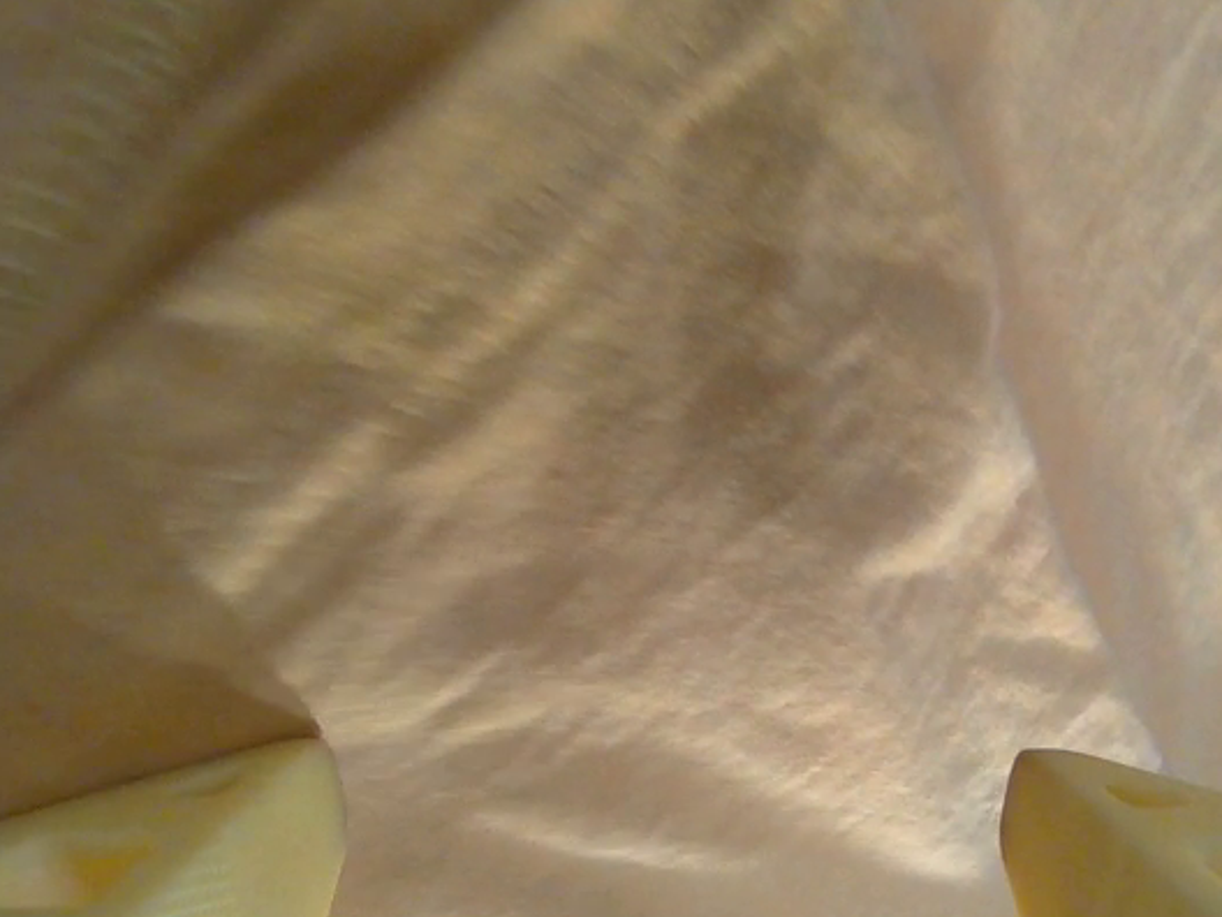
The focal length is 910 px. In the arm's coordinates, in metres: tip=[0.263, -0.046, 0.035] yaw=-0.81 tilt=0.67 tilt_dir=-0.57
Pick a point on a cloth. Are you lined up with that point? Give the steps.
Cloth: at (688, 371)
Spot straight below the gripper: (560, 696)
Error right in the image ≈ 0.020 m
Error up in the image ≈ 0.038 m
Image right, in the arm's axes = (cos(yaw), sin(yaw)) = (cos(-0.81), sin(-0.81)) = (0.689, -0.724)
Image up, in the arm's axes = (-sin(yaw), cos(yaw)) = (0.724, 0.689)
Move = error right · image right + error up · image up = 0.020 · (0.689, -0.724) + 0.038 · (0.724, 0.689) = (0.041, 0.012) m
New position = tip + move = (0.263, -0.046) + (0.041, 0.012) = (0.304, -0.034) m
Distance to move = √(0.041² + 0.012²) = 0.043 m
Lined up (within 0.02 m)? 0.043 ≥ 0.02, so no
